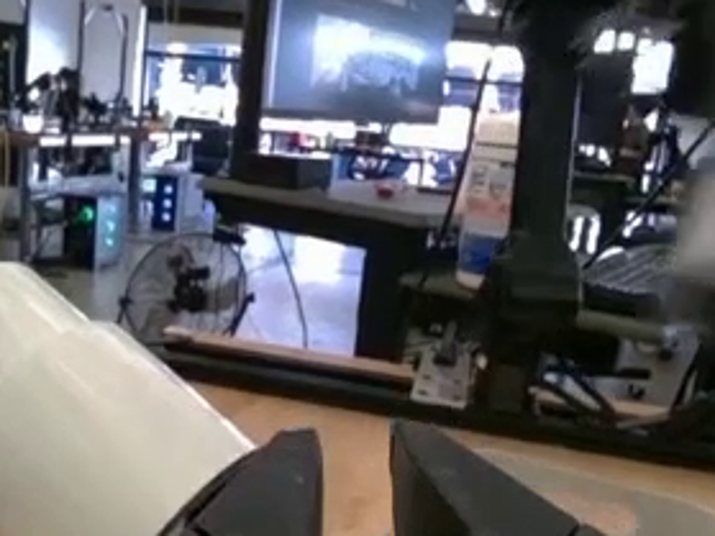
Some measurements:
**Question:** Of point (534,250) and point (14,34), which has the smaller depth?
**Answer:** point (534,250)

**Question:** How far away from the viewer does point (219,83) sit?
**Answer:** 4.67 m

**Question:** which of point (544,460) and point (249,24) does the camera see from farther away
**Answer:** point (249,24)

**Question:** From where this photo was taken, how far away is point (119,65)?
**Answer:** 4.77 m

**Question:** Looking at this photo, what's the depth of point (711,468)?
**Answer:** 0.71 m

**Question:** Between point (544,460) and point (119,65), how far is it?
**Answer:** 4.57 m

**Question:** Estimate, in the real 3D scene, the distance from point (14,34) to point (534,250).
**Answer:** 4.19 m

